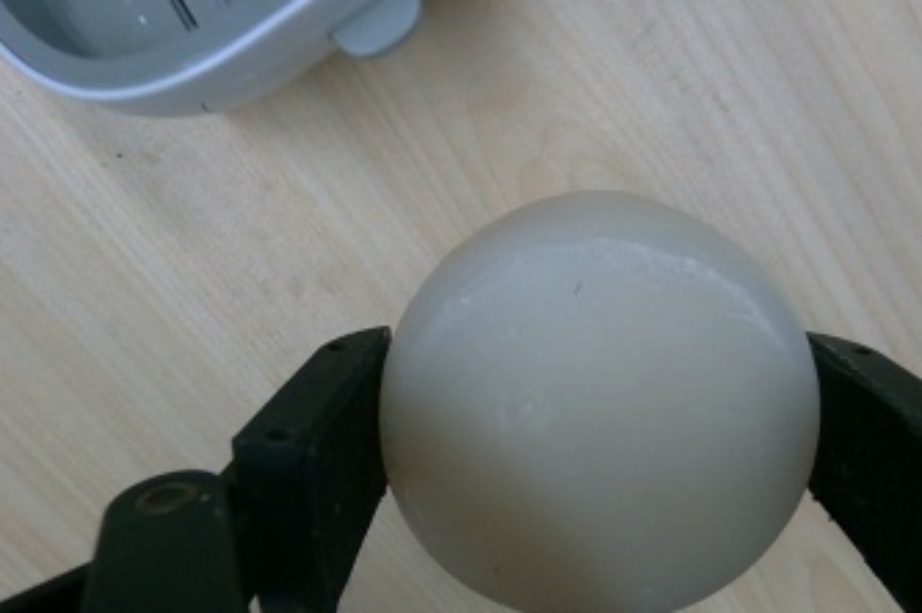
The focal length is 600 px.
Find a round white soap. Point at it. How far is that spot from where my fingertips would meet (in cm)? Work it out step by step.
Where the fingertips would meet: at (584, 365), depth ≈ 11.2 cm
Round white soap: at (600, 393), depth ≈ 7.8 cm
Ahead = object depth - fingertip depth = 7.8 - 11.2 = -3.4 cm
Right of the fingertips ≈ -0.1 cm
Down from the fingertips ≈ 0.2 cm
Total distance = sqrt(ahead^2 + right^2 + down^2) = sqrt((-3.4)^2 + (-0.1)^2 + 0.2^2) = 3.4 cm
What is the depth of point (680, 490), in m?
0.081
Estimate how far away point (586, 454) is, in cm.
8.0
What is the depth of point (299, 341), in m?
0.179
